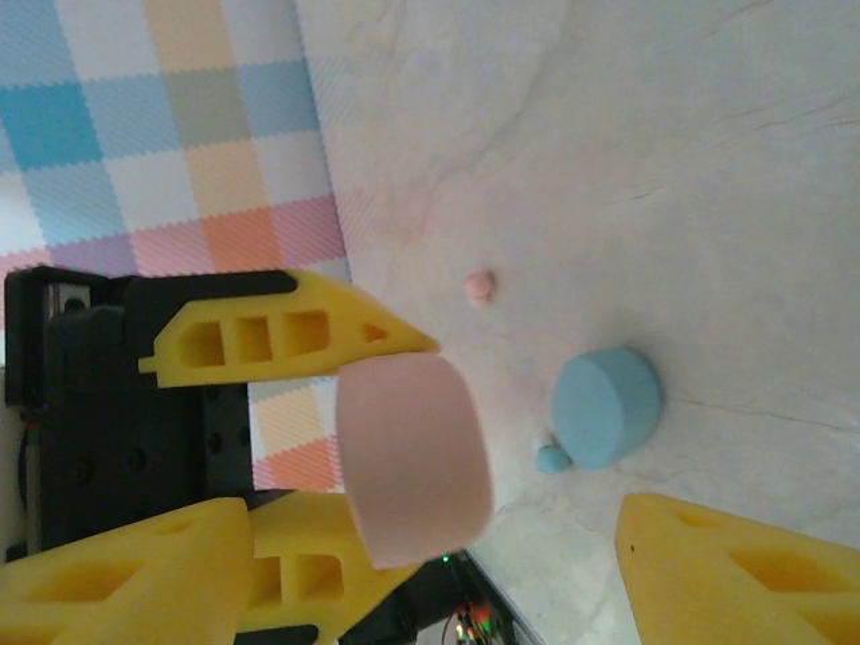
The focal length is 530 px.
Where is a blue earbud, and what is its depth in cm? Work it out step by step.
Pixel: (552, 457)
Opposite edges: (541, 445), (560, 471)
Span in the image = √((560 − 541)² + (471 − 445)²) = 32 px
Actual span ≈ 1.7 cm
Depth = focal length × actual span / span in the image = 530 × 1.7 / 32 = 28.2 cm
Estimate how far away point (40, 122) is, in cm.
59.6
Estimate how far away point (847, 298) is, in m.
0.139
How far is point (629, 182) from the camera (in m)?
0.200
